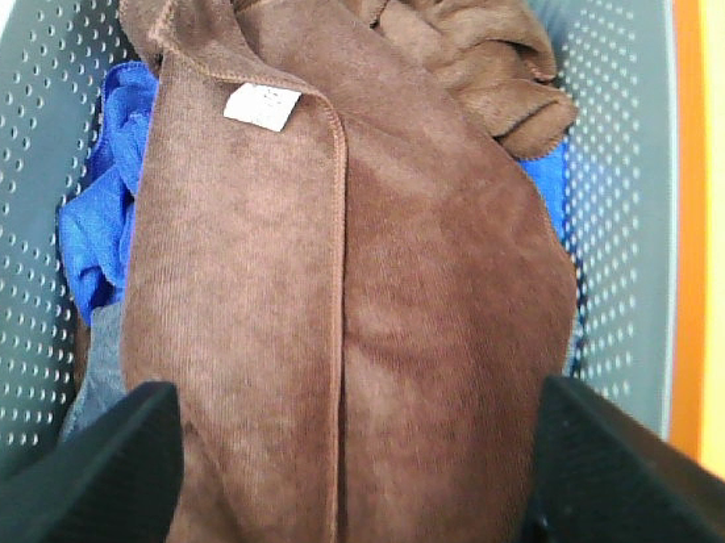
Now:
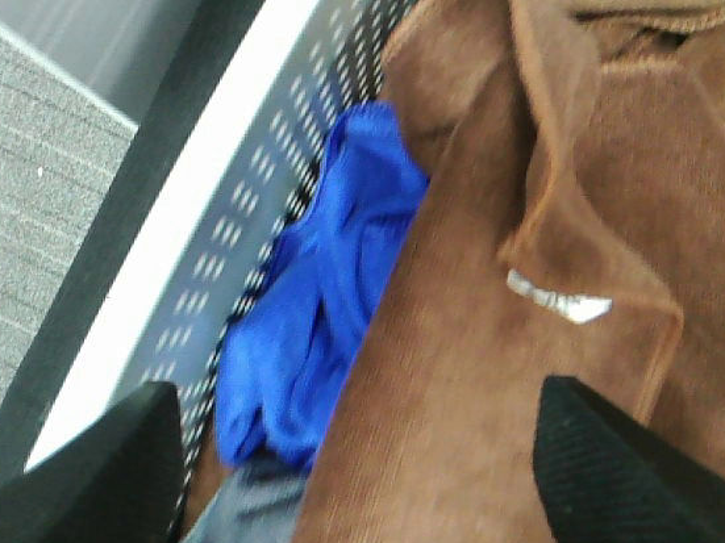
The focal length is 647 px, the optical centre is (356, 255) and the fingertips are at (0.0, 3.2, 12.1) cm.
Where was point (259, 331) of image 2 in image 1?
[82, 208]
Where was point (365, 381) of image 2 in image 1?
[144, 193]
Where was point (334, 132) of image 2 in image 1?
[106, 81]
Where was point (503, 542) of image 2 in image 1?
[270, 276]
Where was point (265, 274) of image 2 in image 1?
[85, 184]
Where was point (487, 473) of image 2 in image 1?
[246, 237]
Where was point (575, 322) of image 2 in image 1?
[282, 136]
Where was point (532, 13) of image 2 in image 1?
out of view
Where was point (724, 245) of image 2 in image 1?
[372, 78]
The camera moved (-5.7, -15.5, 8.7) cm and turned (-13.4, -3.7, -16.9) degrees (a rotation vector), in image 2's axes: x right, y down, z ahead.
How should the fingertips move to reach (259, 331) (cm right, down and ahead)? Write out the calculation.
In image 1: (82, 208)
Lens distortion: small
With the camera's turn undone = (82, 208) rotated by (13.4, 3.7, 16.9) degrees = (164, -21)
Shift in y = -21 − 331 = -352 px
Pixels from centre = -21 − 255 = -276 px
Depth = (focal length × move down − pixels from centre × move ahead) / shift = (647 × (-15.5) − (-276) × 8.7) / (-352) = (-10028.5 − (-2401.2)) / (-352) = -7627.3 / (-352) = 21.7 cm
Right of the camera = (x − centre x) × depth / focal length = (259 − 356) × 21.7 / 647 = -3.3 cm
Down from the camera = (y − centre y) × depth / focal length = (331 − 255) × 21.7 / 647 = 2.5 cm
From the fingertips = (right, down, depth) − fingertips = (-3.3, 2.5, 21.7) − (0.0, 3.2, 12.1) = (-3.3, -0.7, 9.6) cm
Would the fingertips close on that exact spot? no
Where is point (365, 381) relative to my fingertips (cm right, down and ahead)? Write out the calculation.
In image 1: (144, 193)
Lens distortion: small
With the camera's turn undone = (144, 193) rotated by (13.4, 3.7, 16.9) degrees = (228, -18)
Shift in y = -18 − 381 = -399 px
Pixels from centre = -18 − 255 = -273 px
Depth = (focal length × move down − pixels from centre × move ahead) / shift = (647 × (-15.5) − (-273) × 8.7) / (-399) = (-10028.5 − (-2375.1)) / (-399) = -7653.4 / (-399) = 19.2 cm
Right of the camera = (x − centre x) × depth / focal length = (365 − 356) × 19.2 / 647 = 0.3 cm
Down from the camera = (y − centre y) × depth / focal length = (381 − 255) × 19.2 / 647 = 3.7 cm
From the fingertips = (right, down, depth) − fingertips = (0.3, 3.7, 19.2) − (0.0, 3.2, 12.1) = (0.3, 0.5, 7.1) cm
Would the fingertips close on that exact spot? no
